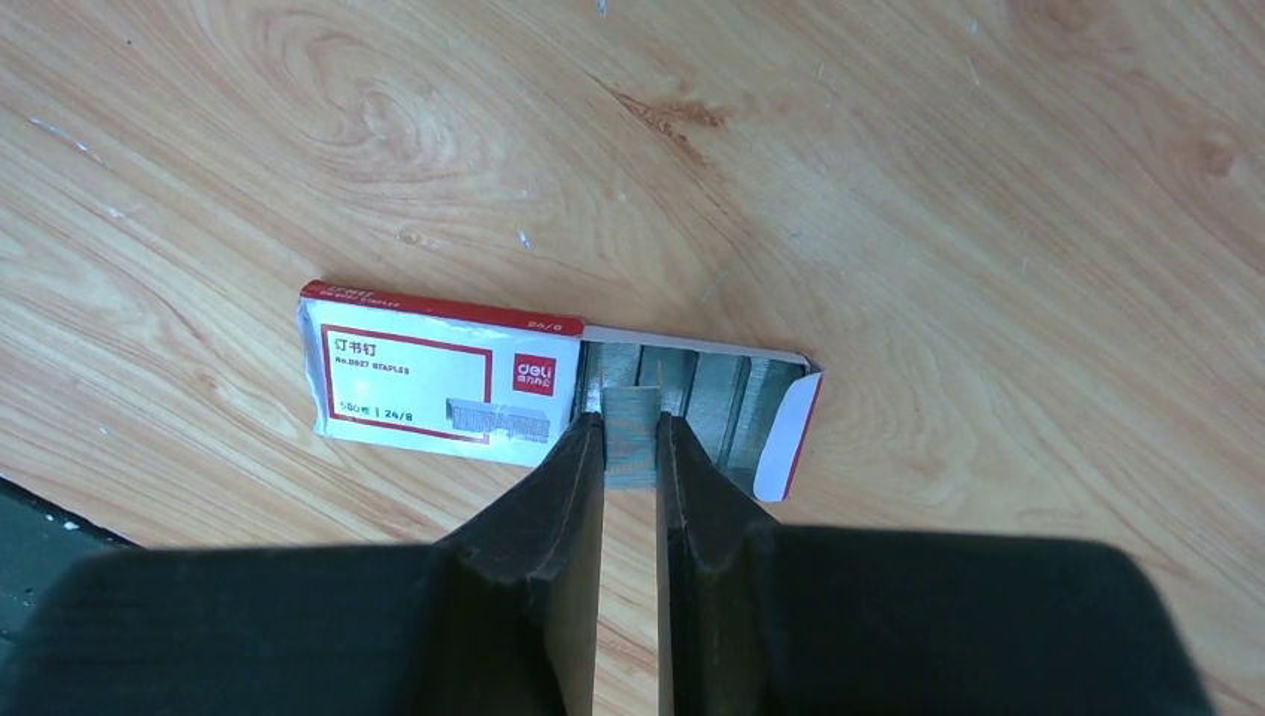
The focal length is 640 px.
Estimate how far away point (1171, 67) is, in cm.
12.6
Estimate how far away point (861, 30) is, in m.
0.127
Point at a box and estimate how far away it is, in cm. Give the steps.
Pixel: (440, 376)
Edges: (306, 356), (805, 428)
Size in the image = sqrt((805 - 306)**2 + (428 - 356)**2) = 504 px
Actual size ~ 12.3 cm
Distance from the camera = focal length * actual size / size in the image = 640 * 12.3 / 504 = 15.6 cm
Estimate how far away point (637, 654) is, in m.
0.208
